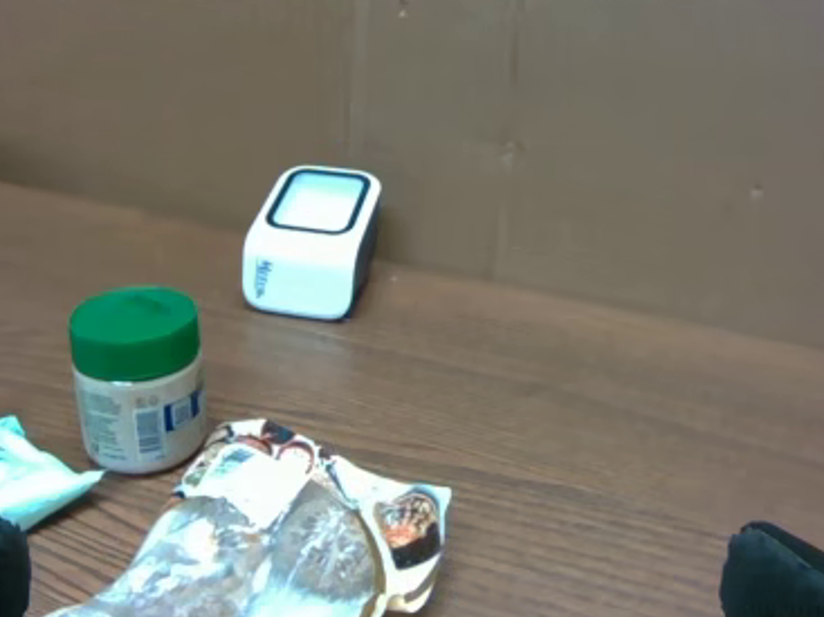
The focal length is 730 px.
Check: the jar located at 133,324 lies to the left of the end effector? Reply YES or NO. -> YES
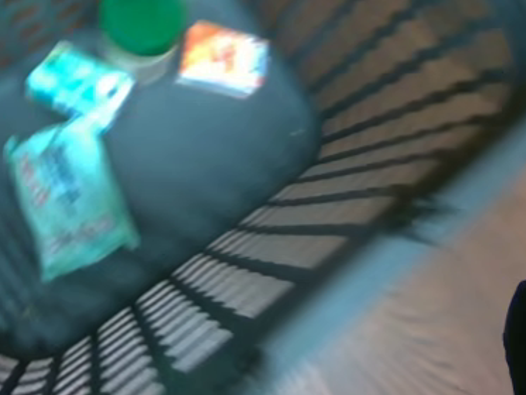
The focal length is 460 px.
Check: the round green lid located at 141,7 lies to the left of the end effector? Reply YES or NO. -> YES
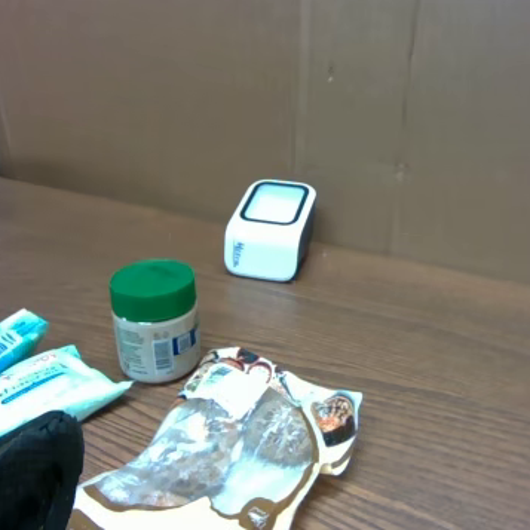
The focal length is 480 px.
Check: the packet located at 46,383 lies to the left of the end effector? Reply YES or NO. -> YES
